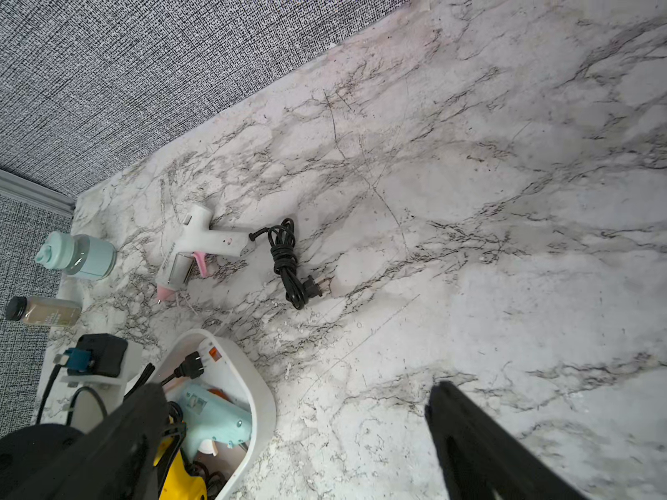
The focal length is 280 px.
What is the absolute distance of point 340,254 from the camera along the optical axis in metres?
0.369

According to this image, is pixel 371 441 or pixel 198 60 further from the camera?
pixel 198 60

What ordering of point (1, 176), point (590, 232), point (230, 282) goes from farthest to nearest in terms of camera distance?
point (1, 176) → point (230, 282) → point (590, 232)

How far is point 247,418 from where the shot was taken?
0.323 m

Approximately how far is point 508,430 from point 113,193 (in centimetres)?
79.8

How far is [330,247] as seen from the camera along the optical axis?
1.235 ft

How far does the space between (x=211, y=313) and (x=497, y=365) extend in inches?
14.31

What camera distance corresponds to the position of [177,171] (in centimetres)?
53.7

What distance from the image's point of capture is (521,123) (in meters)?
0.340

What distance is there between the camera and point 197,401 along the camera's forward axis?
324 millimetres

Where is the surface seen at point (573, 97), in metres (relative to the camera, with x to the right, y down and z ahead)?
(0.251, -0.151, 0.330)

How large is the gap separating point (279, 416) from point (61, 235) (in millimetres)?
492

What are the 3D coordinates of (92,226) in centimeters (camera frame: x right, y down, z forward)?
(-57.6, -5.2, 59.4)

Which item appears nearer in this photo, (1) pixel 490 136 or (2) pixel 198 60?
(1) pixel 490 136

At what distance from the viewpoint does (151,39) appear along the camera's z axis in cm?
41.7

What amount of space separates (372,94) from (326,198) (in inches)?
6.37

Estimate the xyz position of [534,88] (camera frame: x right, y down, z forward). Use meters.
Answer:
(0.224, -0.172, 0.347)

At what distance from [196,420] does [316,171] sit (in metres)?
0.343

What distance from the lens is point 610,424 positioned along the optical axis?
0.255 m

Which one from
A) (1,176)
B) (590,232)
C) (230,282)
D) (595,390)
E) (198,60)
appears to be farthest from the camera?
(1,176)

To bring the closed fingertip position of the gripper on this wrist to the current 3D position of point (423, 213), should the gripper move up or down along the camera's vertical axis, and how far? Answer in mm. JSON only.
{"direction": "up", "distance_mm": 89}

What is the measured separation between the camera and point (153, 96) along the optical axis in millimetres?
494

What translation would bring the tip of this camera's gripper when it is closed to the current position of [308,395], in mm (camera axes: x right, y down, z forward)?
(-19, 112, 238)

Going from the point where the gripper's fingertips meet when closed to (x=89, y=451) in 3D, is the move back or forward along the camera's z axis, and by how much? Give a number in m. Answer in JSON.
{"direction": "back", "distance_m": 0.036}

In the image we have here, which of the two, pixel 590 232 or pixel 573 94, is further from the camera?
pixel 573 94

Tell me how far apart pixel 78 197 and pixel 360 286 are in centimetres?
78.7

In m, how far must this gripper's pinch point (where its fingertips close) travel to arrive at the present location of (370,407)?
0.245
